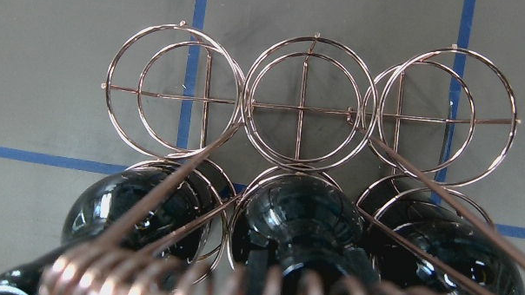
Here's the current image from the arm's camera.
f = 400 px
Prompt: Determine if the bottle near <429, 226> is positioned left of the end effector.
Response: no

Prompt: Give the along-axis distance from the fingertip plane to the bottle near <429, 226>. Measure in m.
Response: About 0.067 m.

